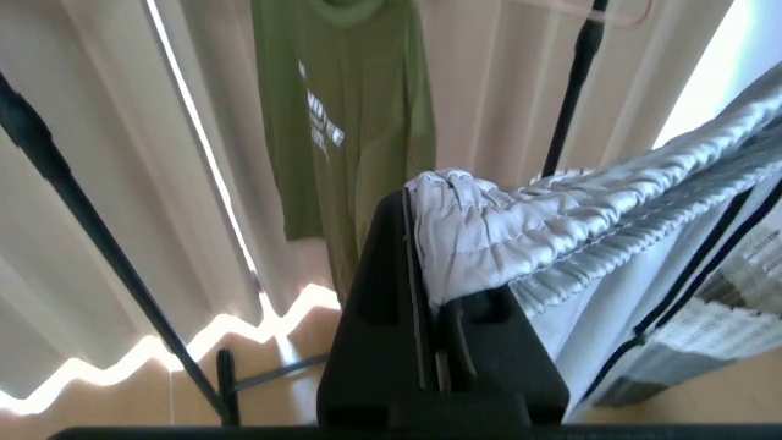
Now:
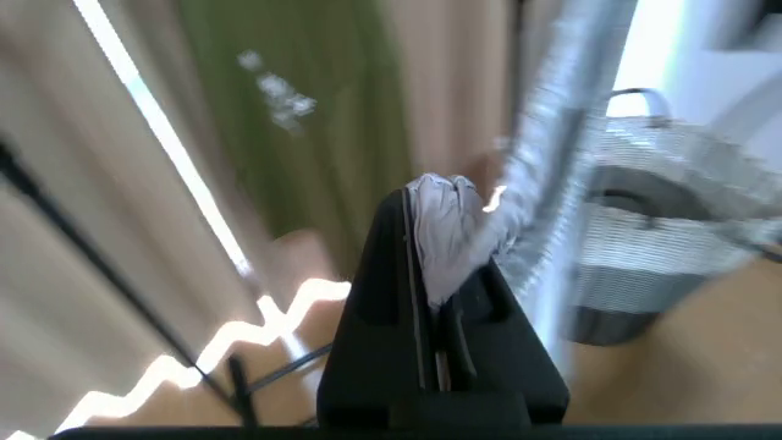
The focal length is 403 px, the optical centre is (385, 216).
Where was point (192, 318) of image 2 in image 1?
[188, 302]
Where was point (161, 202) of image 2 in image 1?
[182, 185]
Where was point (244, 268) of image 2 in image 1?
[250, 262]
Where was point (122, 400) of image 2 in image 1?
[105, 371]
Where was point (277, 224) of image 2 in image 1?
[296, 227]
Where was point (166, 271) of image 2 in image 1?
[173, 253]
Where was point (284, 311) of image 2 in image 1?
[281, 313]
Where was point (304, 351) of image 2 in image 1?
[296, 358]
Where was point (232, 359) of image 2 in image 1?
[223, 352]
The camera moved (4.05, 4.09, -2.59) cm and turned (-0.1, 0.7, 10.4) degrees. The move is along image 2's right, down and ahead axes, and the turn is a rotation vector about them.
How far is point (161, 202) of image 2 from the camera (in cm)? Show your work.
Match in image 1: (182, 185)
Lens distortion: small
With the camera's turn undone = (182, 185) rotated by (0.1, -0.7, -10.4) degrees = (173, 222)
Parallax in y = 222 - 202 = 20 px
Pixels from centre = 222 - 216 = 6 px
Depth = (focal length × move down - pixels from centre × move ahead) / parallax = (403 × 4.09 - 6 × (-2.59)) / 20 = (1648.27 - (-15.54)) / 20 = 1663.81 / 20 = 83.2 cm
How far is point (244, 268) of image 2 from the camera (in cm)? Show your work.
Match in image 1: (250, 262)
Lens distortion: small
With the camera's turn undone = (250, 262) rotated by (0.1, -0.7, -10.4) degrees = (255, 286)
Parallax in y = 286 - 268 = 18 px
Pixels from centre = 286 - 216 = 70 px
Depth = (focal length × move down - pixels from centre × move ahead) / parallax = (403 × 4.09 - 70 × (-2.59)) / 18 = (1648.27 - (-181.3)) / 18 = 1829.57 / 18 = 101.6 cm
